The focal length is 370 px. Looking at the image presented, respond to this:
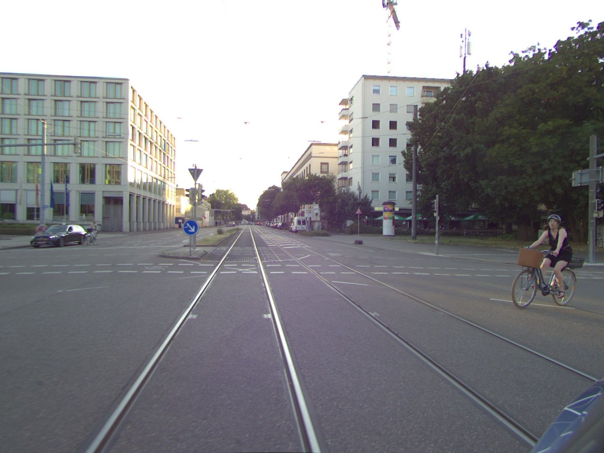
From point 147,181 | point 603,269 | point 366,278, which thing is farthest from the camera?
point 147,181

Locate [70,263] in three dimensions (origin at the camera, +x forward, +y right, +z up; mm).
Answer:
(12214, -7865, -1220)

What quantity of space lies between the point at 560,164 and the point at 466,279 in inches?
721

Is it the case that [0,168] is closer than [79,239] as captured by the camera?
No

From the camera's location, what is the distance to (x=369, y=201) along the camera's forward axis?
50.8 m

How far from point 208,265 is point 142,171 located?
58.0 m

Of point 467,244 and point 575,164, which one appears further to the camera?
point 467,244

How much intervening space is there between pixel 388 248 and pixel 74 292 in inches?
850

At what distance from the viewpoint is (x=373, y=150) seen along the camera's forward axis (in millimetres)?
61200

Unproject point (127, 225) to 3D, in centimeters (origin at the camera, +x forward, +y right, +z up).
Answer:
(5573, -2680, 9)

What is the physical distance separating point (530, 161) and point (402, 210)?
120 ft

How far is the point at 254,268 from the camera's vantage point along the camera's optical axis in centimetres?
1189

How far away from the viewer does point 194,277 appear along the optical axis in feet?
31.7

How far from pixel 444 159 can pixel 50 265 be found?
25806mm

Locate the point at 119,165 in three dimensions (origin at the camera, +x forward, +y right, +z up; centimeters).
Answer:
(5537, -2783, 897)

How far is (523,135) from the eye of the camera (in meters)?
25.0

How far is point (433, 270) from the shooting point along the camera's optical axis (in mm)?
12693

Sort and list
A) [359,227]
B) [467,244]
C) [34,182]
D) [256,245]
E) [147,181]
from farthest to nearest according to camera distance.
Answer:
1. [147,181]
2. [34,182]
3. [359,227]
4. [467,244]
5. [256,245]

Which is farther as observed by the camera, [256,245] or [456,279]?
[256,245]

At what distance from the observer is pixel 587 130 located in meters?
22.7

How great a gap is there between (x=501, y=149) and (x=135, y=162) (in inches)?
2082

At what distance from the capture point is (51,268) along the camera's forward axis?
11.0 m

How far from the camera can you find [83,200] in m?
54.9
